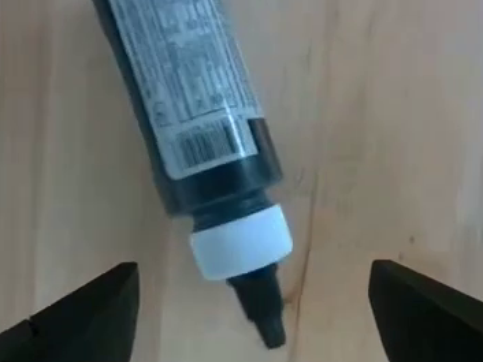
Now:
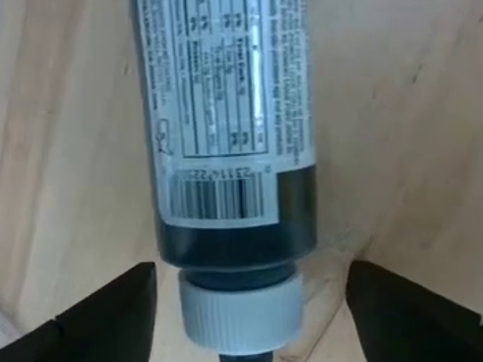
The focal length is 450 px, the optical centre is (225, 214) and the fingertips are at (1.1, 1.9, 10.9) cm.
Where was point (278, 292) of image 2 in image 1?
[266, 213]
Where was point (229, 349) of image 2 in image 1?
[237, 270]
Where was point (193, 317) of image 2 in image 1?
[204, 254]
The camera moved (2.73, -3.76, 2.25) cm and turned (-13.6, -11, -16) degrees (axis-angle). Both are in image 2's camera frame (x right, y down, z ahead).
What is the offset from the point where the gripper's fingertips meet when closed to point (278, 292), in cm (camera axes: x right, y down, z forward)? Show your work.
In image 1: (266, 213)
Lens distortion: small
Corrected for the turn = (266, 213) rotated by (13.6, 11, 16) degrees = (371, 128)
Shift in y = 128 − 292 = -164 px
Pixels from centre = 128 − 214 = -86 px
Depth = (focal length × move down − pixels from centre × move ahead) / shift = (450 × (-3.76) − (-86) × 2.25) / (-164) = (-1692 − (-193.5)) / (-164) = -1498.5 / (-164) = 9.1 cm
Right of the camera = (x − centre x) × depth / focal length = (278 − 225) × 9.1 / 450 = 1.1 cm
Down from the camera = (y − centre y) × depth / focal length = (292 − 214) × 9.1 / 450 = 1.6 cm
Offset = (right, down, depth) − fingertips = (1.1, 1.6, 9.1) − (1.1, 1.9, 10.9) = (0.0, -0.3, -1.8) cm
Between the fingers? yes
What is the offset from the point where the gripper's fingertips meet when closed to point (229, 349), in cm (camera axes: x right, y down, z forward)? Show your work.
In image 1: (237, 270)
Lens distortion: small
Corrected for the turn = (237, 270) rotated by (13.6, 11, 16) degrees = (323, 177)
Shift in y = 177 − 349 = -172 px
Pixels from centre = 177 − 214 = -37 px
Depth = (focal length × move down − pixels from centre × move ahead) / shift = (450 × (-3.76) − (-37) × 2.25) / (-172) = (-1692 − (-83.25)) / (-172) = -1608.75 / (-172) = 9.4 cm
Right of the camera = (x − centre x) × depth / focal length = (229 − 225) × 9.4 / 450 = 0.1 cm
Down from the camera = (y − centre y) × depth / focal length = (349 − 214) × 9.4 / 450 = 2.8 cm
Offset = (right, down, depth) − fingertips = (0.1, 2.8, 9.4) − (1.1, 1.9, 10.9) = (-1.0, 0.9, -1.5) cm
Between the fingers? yes
